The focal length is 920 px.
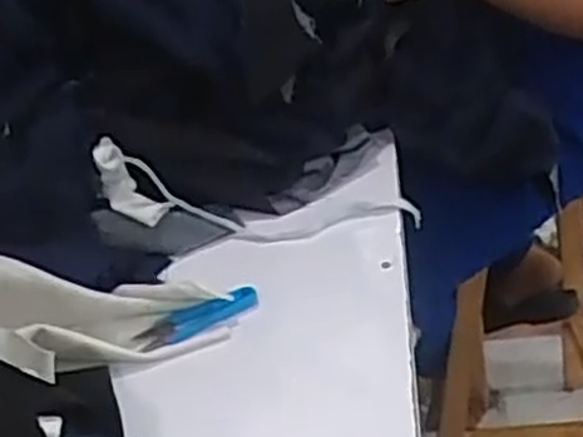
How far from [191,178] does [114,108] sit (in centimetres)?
10.6

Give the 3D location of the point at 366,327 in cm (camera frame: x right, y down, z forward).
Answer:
(6.6, 9.6, 81.2)

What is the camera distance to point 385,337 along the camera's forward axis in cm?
80.0

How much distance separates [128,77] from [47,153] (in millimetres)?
117

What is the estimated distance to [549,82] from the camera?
3.536 feet

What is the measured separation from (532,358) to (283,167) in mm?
1017

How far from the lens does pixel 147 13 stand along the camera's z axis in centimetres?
88.2

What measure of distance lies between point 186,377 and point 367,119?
16.79 inches

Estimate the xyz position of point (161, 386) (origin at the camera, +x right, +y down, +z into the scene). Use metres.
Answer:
(-0.108, 0.139, 0.755)

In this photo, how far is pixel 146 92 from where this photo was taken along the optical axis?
0.926 meters

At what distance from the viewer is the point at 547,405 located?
1.668 meters

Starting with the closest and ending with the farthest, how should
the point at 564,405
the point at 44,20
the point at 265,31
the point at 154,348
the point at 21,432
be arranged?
the point at 21,432 < the point at 154,348 < the point at 44,20 < the point at 265,31 < the point at 564,405

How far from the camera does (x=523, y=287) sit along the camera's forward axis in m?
1.519

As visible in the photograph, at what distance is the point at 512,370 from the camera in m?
1.837

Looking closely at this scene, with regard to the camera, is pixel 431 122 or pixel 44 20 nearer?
pixel 44 20

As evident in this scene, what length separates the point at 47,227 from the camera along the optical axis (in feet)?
2.850

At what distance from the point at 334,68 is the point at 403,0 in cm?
15.7

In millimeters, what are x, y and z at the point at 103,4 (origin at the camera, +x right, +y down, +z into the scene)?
(-174, -198, 864)

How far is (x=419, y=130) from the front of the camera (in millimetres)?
1053

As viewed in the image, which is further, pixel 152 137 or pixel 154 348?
pixel 152 137

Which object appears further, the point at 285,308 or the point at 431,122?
the point at 431,122

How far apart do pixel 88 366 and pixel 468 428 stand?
80.8 centimetres

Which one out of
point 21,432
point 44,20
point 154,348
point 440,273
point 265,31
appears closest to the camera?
point 21,432
